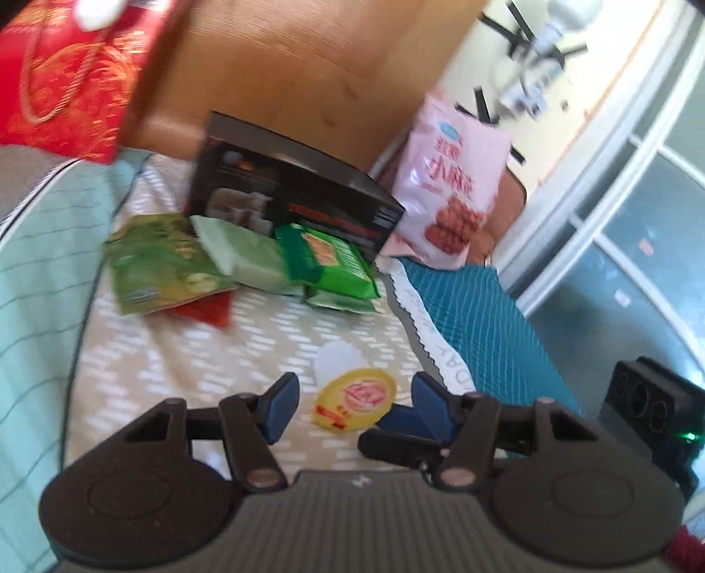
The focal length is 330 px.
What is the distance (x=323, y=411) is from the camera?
170 mm

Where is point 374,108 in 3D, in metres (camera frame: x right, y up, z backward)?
(0.019, 0.279, -0.411)

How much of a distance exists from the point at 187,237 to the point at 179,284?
4.3 centimetres

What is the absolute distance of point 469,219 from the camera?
441mm

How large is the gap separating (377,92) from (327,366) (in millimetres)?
383

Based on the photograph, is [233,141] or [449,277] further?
[449,277]

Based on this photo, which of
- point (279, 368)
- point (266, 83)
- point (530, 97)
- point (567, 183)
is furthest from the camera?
point (567, 183)

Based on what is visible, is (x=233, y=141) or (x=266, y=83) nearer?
(x=233, y=141)

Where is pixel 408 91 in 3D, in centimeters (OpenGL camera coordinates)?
(6.8, 30.5, -39.9)

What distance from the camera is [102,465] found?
0.165ft

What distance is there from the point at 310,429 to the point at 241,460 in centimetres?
11.5

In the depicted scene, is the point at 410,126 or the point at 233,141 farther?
the point at 410,126

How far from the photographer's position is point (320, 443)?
0.169m

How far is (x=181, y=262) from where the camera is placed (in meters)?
0.176

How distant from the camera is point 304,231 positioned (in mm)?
256

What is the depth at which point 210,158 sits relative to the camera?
0.207 meters

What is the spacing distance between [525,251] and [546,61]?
446 mm

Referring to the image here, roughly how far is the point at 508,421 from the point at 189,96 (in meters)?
0.457

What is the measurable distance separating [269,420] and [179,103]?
418 millimetres

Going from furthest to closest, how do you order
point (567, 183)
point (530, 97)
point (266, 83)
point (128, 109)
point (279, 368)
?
1. point (567, 183)
2. point (530, 97)
3. point (266, 83)
4. point (128, 109)
5. point (279, 368)

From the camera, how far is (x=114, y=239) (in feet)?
0.538

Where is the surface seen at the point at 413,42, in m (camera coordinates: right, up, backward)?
(0.072, 0.360, -0.344)

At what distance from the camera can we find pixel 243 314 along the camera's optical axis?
0.688 ft
